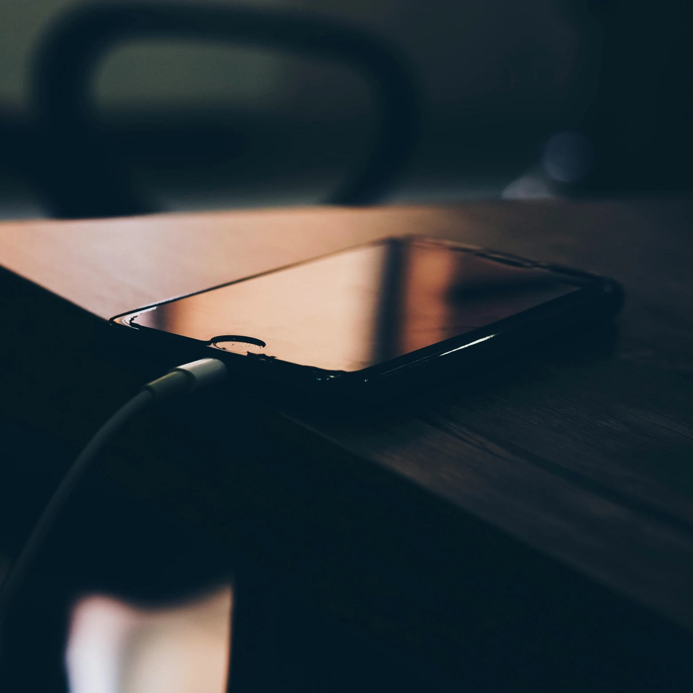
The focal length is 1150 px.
1. depth of the cable connector
25.3 centimeters
2. distance from camera to the surface at (7, 368)?
33.4 centimeters
3. The surface at (565, 566) vs the smartphone near (373, 315): is the first one nearer the camera? Answer yes or no.
yes
4. How long would a straight line from the cable connector near (188, 378) to the smartphone near (373, 315) be?
6.2 centimeters
5. Is it the surface at (28, 338) or the surface at (590, 591) that's farther from the camera?
the surface at (28, 338)
6. What distance separates the surface at (28, 338) from the surface at (7, 368)?
1.5 centimeters
7. Q: distance between the surface at (565, 566) and the surface at (590, 591)?
0.6 centimeters
